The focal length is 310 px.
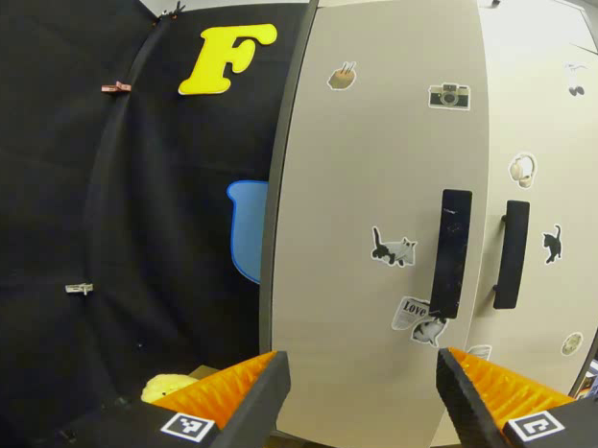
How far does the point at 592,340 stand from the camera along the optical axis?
24.4cm

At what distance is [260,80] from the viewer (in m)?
0.825

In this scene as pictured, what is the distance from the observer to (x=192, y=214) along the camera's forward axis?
0.844 m

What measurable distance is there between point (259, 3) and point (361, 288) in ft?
3.722

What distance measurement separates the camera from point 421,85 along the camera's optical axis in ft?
0.939

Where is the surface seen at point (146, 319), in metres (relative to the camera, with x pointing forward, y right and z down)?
(0.873, -0.513, 0.349)

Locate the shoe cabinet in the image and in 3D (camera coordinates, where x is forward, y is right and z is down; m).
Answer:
(419, 226), at (0.288, 0.120, 0.004)

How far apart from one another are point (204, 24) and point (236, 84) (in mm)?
392

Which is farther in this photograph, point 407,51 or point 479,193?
point 407,51

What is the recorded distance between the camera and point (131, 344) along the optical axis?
878 millimetres

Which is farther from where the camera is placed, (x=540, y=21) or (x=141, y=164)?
(x=141, y=164)

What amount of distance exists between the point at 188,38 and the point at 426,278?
1.155 m

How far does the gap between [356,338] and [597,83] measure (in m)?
0.548

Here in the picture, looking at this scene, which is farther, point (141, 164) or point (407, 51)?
point (141, 164)

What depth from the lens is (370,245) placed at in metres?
0.312

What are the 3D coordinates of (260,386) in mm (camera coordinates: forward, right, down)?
(114, -20, 78)

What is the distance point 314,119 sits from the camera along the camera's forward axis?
34.8 cm

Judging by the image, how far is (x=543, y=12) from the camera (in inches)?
10.94
